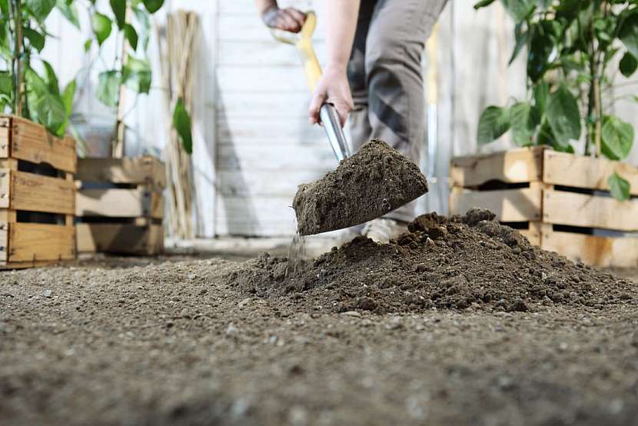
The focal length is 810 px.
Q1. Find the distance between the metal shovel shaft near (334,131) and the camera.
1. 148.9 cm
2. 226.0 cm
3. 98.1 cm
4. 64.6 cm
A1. 2

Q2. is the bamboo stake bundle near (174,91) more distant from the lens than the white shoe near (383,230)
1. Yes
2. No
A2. 1

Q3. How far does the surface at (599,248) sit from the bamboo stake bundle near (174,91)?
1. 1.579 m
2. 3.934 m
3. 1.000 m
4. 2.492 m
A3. 4

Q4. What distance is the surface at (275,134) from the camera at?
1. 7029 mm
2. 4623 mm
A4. 2

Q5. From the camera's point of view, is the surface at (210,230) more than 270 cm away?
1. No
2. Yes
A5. 2

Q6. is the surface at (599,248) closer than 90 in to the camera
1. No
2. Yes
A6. 1

